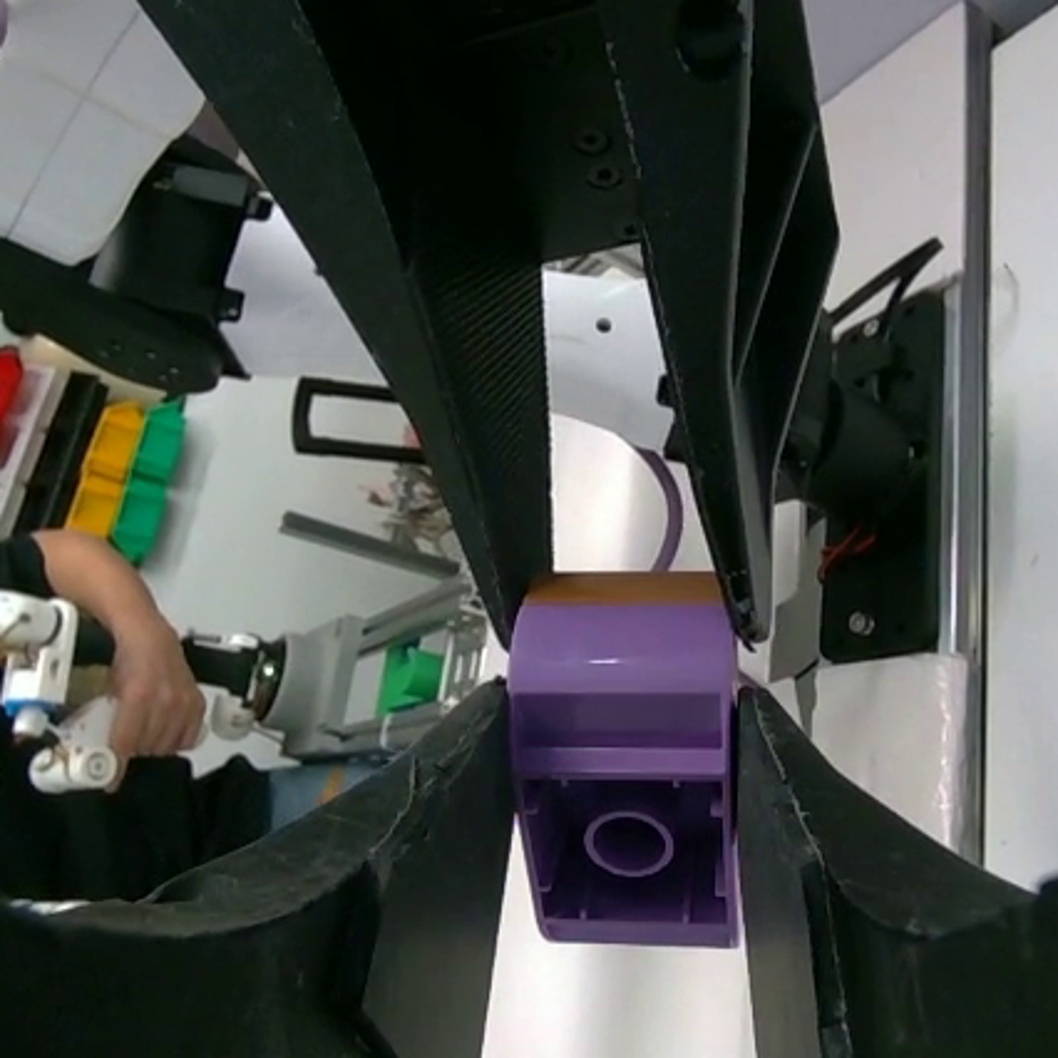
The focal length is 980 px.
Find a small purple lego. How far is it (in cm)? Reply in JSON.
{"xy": [622, 661], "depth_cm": 13.2}
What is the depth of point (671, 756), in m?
0.14
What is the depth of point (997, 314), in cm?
49.4
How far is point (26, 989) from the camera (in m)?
0.04
